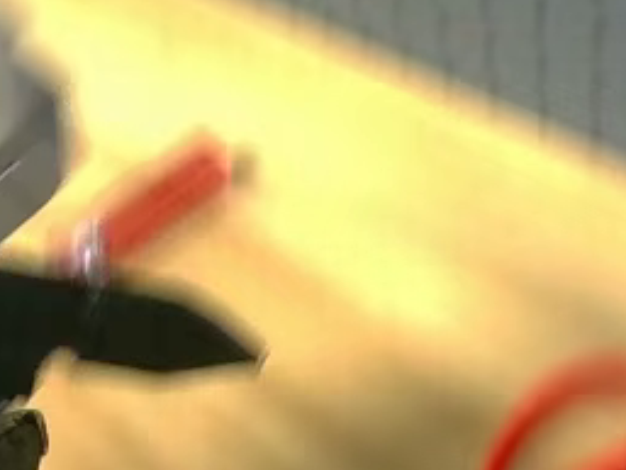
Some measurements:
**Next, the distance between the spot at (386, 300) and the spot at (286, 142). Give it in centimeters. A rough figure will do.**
Approx. 10 cm.

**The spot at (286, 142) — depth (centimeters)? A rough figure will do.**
Approx. 43 cm.

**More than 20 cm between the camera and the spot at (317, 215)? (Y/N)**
Y.

